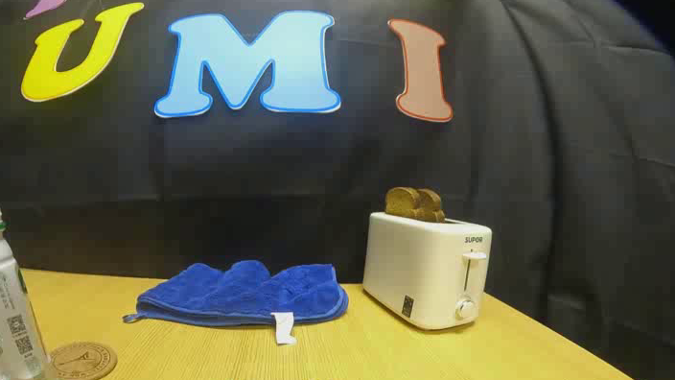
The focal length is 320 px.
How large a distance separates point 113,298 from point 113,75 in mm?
593

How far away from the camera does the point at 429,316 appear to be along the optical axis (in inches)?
14.60

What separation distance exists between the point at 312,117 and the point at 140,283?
1.743ft

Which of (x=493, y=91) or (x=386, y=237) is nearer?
(x=386, y=237)

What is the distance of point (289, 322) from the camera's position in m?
0.33

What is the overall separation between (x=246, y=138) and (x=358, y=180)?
9.97 inches

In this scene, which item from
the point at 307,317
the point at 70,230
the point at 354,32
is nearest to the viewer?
the point at 307,317

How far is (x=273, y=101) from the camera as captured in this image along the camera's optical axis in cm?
63.4

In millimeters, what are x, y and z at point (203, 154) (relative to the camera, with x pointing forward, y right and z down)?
(589, -267, -91)

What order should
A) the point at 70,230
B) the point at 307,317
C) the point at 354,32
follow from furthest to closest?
the point at 354,32
the point at 70,230
the point at 307,317

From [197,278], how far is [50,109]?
645mm

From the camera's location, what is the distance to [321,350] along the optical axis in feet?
0.99

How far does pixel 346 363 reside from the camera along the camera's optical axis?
0.28 meters

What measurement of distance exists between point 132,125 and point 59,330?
1.659 ft

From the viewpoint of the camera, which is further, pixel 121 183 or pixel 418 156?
pixel 418 156

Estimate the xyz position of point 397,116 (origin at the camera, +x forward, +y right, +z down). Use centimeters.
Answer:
(71.2, 14.6, -20.1)

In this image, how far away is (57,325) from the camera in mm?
240

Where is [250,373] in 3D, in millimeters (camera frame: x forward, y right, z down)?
(235, -77, 196)

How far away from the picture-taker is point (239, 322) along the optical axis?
1.096 ft

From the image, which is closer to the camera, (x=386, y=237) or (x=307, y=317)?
(x=307, y=317)

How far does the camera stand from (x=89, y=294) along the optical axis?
38.0cm

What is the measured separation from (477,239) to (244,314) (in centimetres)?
32.9

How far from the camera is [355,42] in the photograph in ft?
2.33
